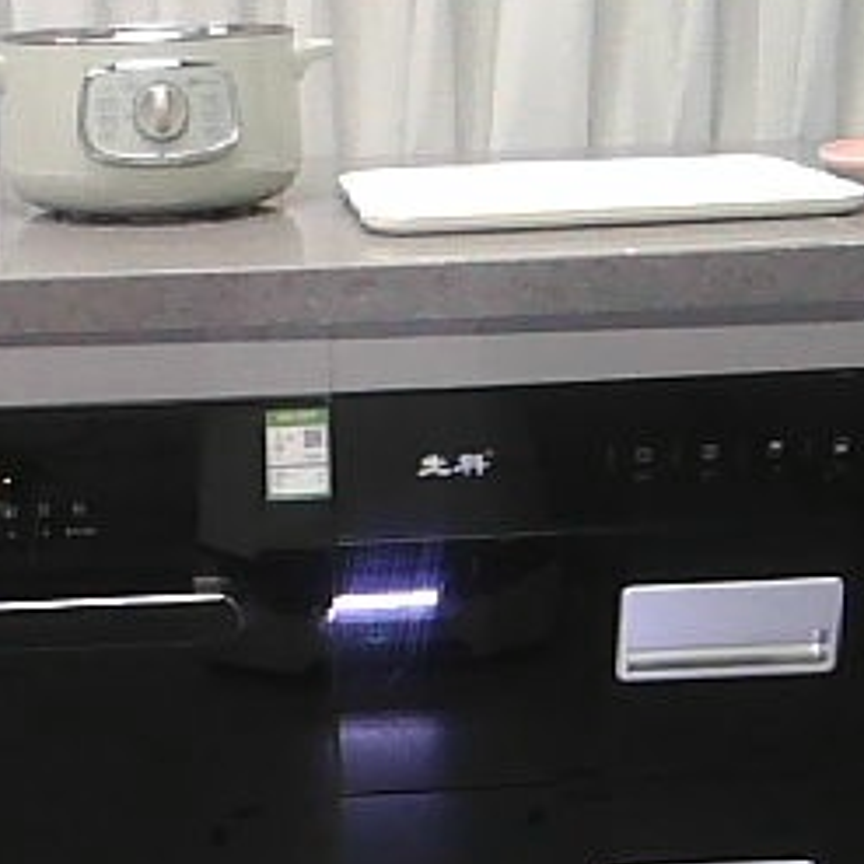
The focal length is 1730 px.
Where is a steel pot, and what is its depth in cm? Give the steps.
Position in the image: (131, 120)
Edge pixels: (143, 26), (143, 215)
Size in pixels = 215 - 26 = 189 px
Actual size ≈ 13.6 cm
Depth = focal length · actual size / size in pixels = 1730 · 13.6 / 189 = 124.5 cm
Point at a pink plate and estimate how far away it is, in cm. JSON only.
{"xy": [858, 159], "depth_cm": 140.1}
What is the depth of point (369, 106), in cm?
175.8
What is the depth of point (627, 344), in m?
1.202
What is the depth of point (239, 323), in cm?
117.3
